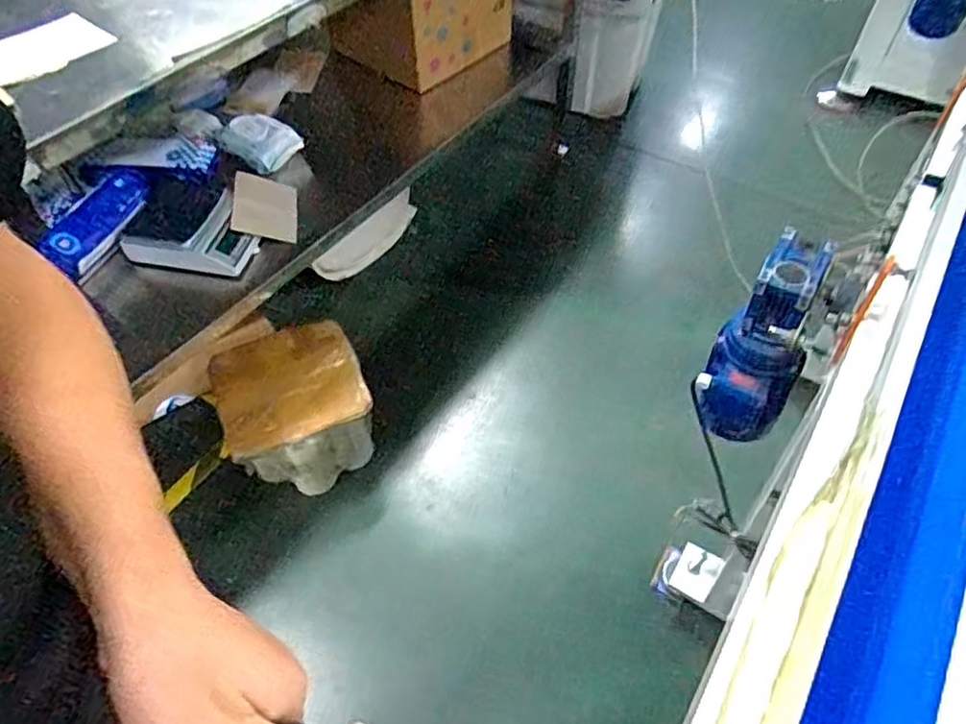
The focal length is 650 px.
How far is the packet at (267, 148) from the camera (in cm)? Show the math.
Edge pixels: (231, 120), (289, 160)
Actual size: about 16.5 cm
Apparent size = sqrt((289 - 231)^2 + (160 - 120)^2) = 70 px
Depth = focal length * actual size / apparent size = 650 * 16.5 / 70 = 153.2 cm
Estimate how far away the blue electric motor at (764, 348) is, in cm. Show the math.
Edge pixels: (809, 241), (719, 438)
Actual size: about 33.1 cm
Apparent size = sqrt((809 - 719)^2 + (438 - 241)^2) = 217 px
Depth = focal length * actual size / apparent size = 650 * 33.1 / 217 = 99.1 cm
